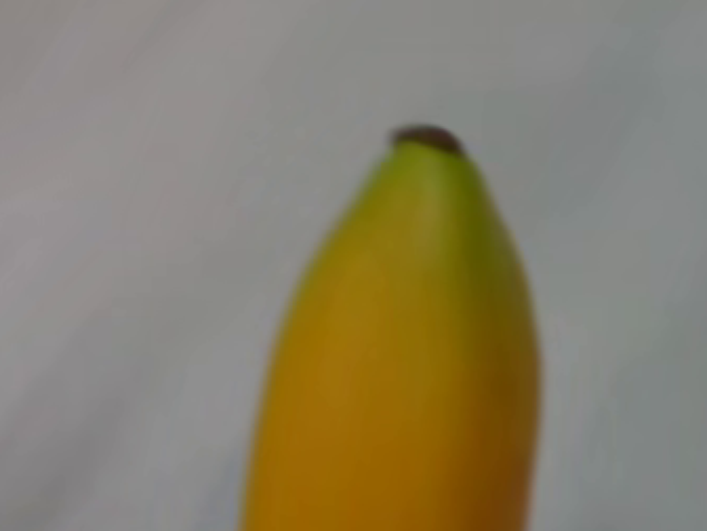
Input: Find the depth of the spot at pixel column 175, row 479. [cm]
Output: About 27cm.
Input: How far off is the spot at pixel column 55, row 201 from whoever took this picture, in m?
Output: Somewhere near 0.34m.
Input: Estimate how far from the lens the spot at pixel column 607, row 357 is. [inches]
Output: Somewhere near 11in.
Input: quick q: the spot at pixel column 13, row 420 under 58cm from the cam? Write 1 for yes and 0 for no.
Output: 1
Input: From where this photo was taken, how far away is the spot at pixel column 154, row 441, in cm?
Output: The spot at pixel column 154, row 441 sits about 28cm away.
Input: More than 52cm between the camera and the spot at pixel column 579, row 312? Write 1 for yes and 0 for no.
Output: 0
